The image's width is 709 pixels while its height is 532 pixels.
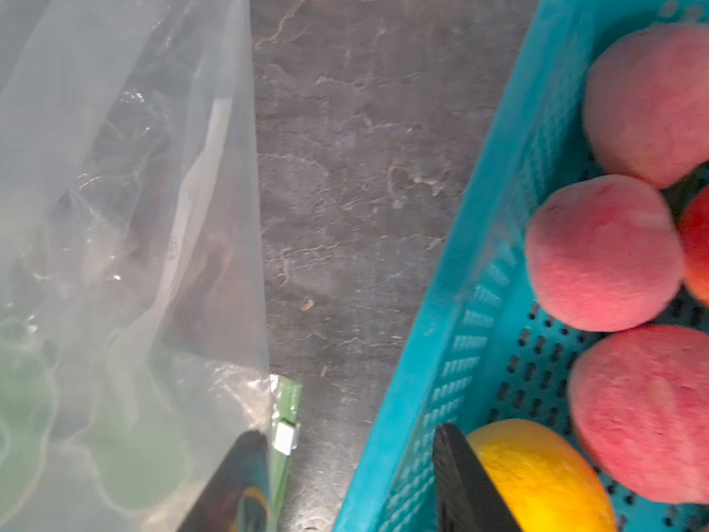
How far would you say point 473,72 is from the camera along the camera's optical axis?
10.87 inches

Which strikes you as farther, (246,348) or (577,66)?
(246,348)

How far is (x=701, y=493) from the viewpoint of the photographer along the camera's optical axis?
0.184 metres

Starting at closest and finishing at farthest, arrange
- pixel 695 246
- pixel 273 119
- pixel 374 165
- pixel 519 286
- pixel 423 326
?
pixel 423 326 → pixel 695 246 → pixel 519 286 → pixel 374 165 → pixel 273 119

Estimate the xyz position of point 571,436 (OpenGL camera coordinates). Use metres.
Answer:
(0.117, -0.084, -0.249)

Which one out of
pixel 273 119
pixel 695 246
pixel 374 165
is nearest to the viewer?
pixel 695 246

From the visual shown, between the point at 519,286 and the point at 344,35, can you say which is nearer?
the point at 519,286

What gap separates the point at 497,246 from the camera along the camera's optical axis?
0.191 m

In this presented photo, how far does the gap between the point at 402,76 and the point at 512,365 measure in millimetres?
184

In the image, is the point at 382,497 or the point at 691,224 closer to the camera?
the point at 382,497

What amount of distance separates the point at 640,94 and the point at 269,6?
0.255 meters

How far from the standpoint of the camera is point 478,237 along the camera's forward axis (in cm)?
16.7

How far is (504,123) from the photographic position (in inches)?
6.55

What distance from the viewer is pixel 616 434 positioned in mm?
192

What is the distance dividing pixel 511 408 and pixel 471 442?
0.050 m

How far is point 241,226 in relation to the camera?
308 millimetres

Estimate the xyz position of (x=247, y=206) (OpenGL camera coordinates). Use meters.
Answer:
(-0.077, 0.041, -0.308)

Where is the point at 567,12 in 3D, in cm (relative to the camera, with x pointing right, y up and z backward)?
(8.4, 9.3, -16.5)

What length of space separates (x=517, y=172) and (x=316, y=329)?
165 millimetres

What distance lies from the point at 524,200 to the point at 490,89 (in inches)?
3.97

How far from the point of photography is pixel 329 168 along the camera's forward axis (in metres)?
0.295

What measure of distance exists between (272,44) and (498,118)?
212 millimetres

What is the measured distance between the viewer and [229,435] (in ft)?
0.961
